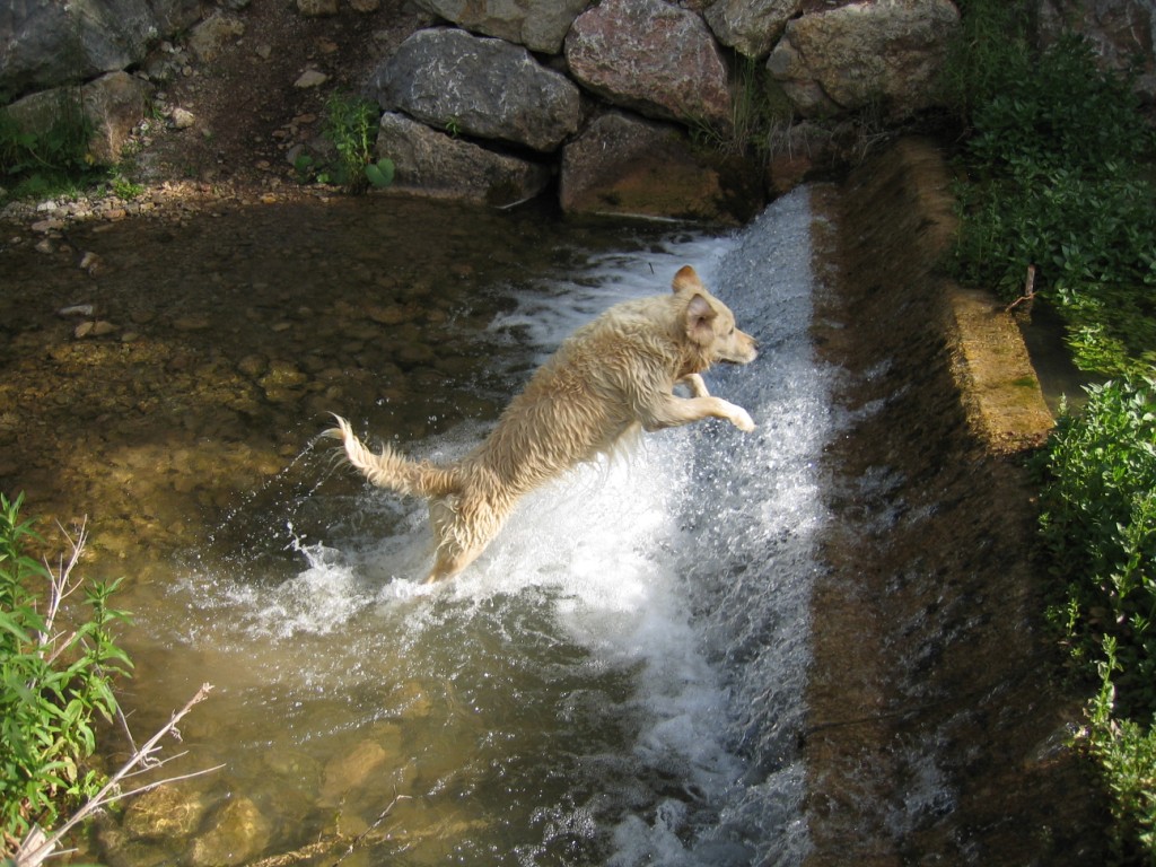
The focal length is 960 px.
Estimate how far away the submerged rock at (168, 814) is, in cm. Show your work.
Endpoints: (125, 811), (203, 811)
True span ≈ 33.3 cm
Apparent span = 203 − 125 = 78 px
Distance from the camera = focal length × true span ÷ apparent span = 960 × 33.3 ÷ 78 = 409.8 cm
